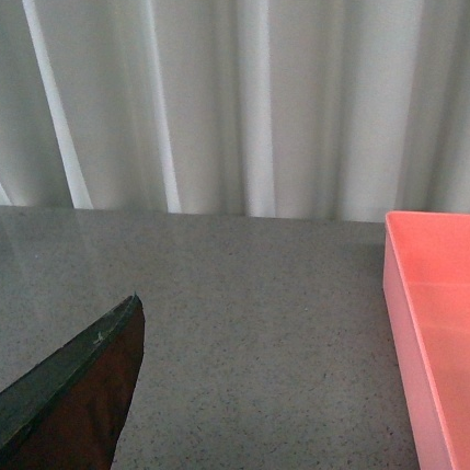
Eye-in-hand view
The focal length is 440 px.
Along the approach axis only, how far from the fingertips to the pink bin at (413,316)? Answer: The approach-axis offset between the TCP and the pink bin at (413,316) is 19.9 centimetres.
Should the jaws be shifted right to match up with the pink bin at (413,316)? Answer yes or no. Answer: yes
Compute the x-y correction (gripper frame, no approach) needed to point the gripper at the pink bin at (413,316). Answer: Aligning the claw with the pink bin at (413,316) in the end effector's frame takes 10.2 centimetres right and 19.0 centimetres down.
